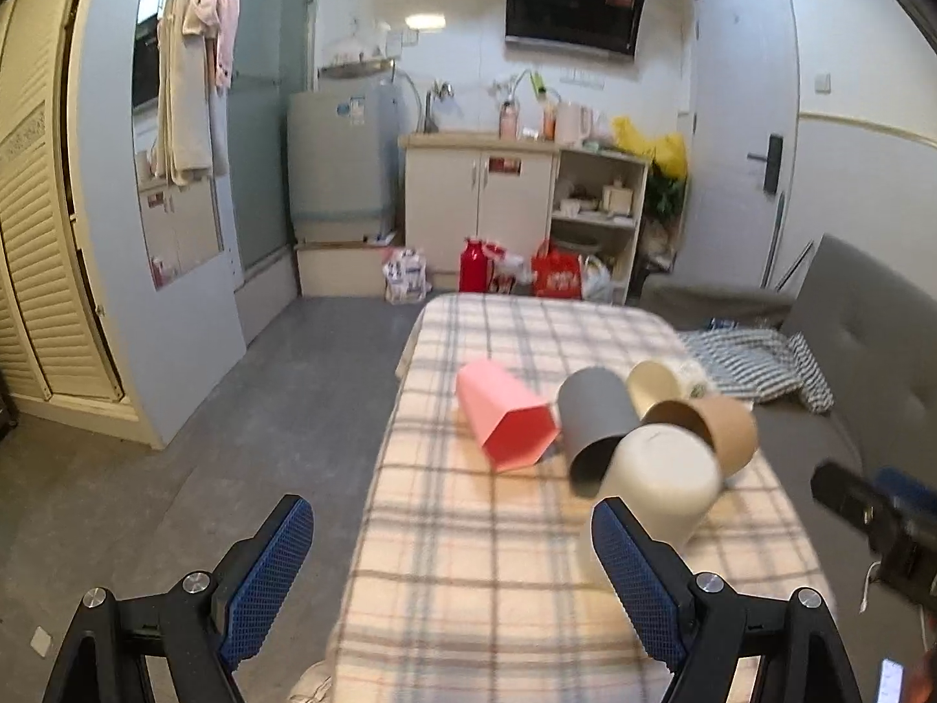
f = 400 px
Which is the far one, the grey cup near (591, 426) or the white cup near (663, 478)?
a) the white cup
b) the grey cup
b) the grey cup

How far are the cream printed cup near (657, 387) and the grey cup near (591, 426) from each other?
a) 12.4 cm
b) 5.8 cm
a) 12.4 cm

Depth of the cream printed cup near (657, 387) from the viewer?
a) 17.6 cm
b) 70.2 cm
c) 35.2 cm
c) 35.2 cm

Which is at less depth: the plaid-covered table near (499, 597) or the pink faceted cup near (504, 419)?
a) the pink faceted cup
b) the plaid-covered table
b) the plaid-covered table

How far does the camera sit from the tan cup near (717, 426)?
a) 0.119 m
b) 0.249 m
b) 0.249 m

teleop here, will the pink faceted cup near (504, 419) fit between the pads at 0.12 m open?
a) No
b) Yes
b) Yes

